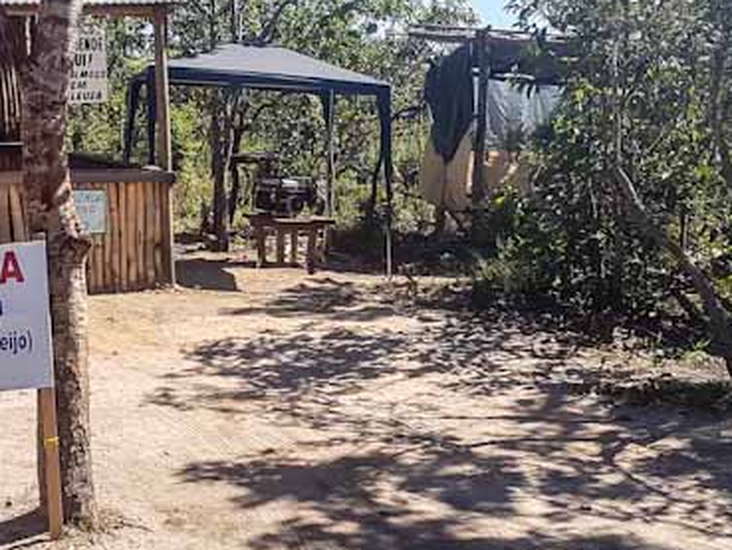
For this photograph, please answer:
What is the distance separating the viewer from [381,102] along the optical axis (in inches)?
575

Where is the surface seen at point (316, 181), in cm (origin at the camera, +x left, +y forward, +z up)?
(80, 1794, 149)

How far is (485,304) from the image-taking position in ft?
36.9

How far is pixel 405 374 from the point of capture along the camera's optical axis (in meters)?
8.46

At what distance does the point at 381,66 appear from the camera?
71.0 ft

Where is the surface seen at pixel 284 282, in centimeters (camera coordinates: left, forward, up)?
(94, 1291, -9)

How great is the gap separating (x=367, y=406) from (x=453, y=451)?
3.74ft

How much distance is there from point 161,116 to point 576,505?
24.1ft

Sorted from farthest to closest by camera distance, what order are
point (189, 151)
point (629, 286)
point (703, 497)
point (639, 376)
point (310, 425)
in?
1. point (189, 151)
2. point (629, 286)
3. point (639, 376)
4. point (310, 425)
5. point (703, 497)

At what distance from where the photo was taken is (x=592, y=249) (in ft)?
34.2

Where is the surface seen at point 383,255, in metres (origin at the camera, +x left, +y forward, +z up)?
(-0.23, 15.38, 0.27)

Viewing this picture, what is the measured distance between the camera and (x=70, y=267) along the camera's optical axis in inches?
184

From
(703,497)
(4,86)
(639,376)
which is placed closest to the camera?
(703,497)

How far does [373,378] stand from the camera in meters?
8.29

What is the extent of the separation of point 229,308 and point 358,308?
131 centimetres

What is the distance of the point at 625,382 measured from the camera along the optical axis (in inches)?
326

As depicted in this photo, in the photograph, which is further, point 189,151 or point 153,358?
point 189,151

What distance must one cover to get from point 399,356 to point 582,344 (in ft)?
5.38

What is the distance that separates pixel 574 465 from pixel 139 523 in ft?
8.31

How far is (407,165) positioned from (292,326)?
398 inches

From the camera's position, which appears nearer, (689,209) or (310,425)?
(310,425)

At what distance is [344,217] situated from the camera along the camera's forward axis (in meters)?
17.2

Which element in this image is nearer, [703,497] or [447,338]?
[703,497]
